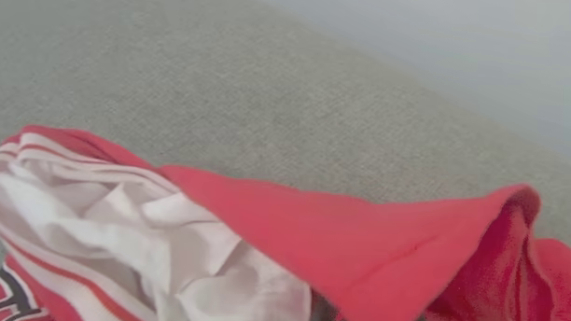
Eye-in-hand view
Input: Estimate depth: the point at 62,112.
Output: 33.2 centimeters
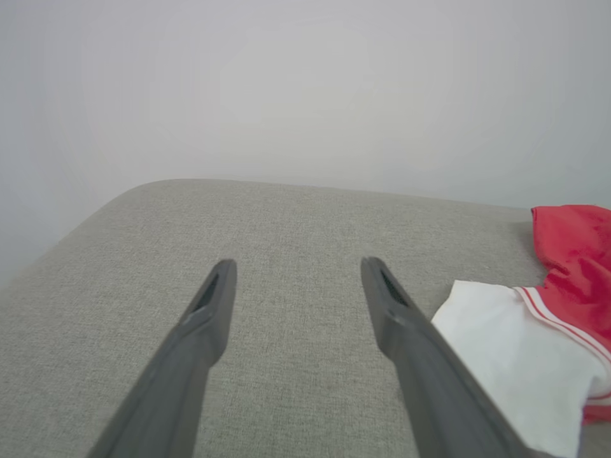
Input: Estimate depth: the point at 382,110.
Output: 54.0 centimeters
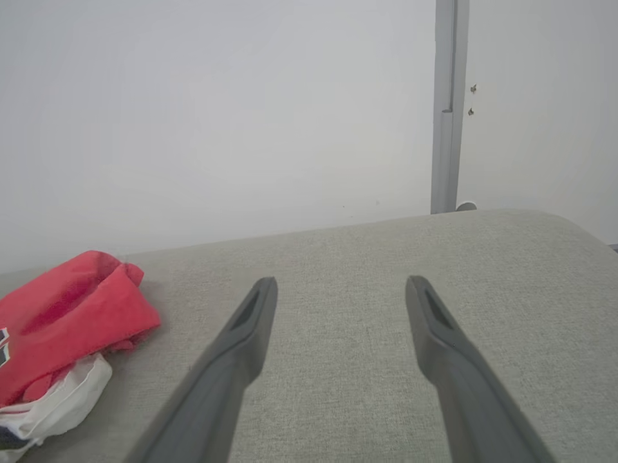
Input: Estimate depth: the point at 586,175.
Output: 64.0 centimeters
